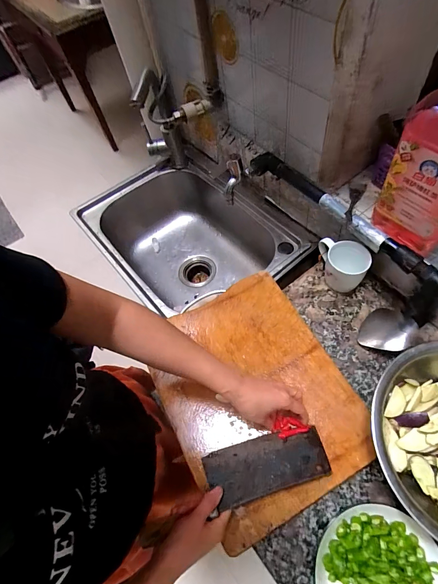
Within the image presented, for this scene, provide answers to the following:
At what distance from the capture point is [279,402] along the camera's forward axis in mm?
435

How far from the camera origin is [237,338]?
0.572 m

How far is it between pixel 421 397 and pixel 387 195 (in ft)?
1.065

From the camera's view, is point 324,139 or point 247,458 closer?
point 247,458

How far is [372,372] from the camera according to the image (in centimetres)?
52.2

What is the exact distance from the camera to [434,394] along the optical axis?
0.450 metres

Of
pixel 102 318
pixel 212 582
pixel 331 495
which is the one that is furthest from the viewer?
pixel 212 582

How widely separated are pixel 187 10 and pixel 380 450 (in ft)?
2.618

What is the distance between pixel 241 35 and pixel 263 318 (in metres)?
0.486

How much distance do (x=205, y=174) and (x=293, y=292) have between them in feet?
1.443

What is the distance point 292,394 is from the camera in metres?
0.464

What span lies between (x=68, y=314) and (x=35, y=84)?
2.557 m

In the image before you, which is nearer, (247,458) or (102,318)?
(102,318)

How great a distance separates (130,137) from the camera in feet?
6.611

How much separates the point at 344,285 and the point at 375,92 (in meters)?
0.315

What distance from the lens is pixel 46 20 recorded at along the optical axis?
160.7 cm

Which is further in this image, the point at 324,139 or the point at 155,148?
the point at 155,148

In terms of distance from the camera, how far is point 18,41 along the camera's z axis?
2100mm

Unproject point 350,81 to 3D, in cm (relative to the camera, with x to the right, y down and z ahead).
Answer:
(18.2, -28.5, 41.7)

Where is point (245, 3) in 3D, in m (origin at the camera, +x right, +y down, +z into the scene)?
(0.045, -0.428, 0.480)

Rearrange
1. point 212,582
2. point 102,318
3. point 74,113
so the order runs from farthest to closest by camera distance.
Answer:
point 74,113
point 212,582
point 102,318

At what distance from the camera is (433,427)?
416 millimetres

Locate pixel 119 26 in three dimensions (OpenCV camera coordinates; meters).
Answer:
(-0.216, -0.598, 0.761)
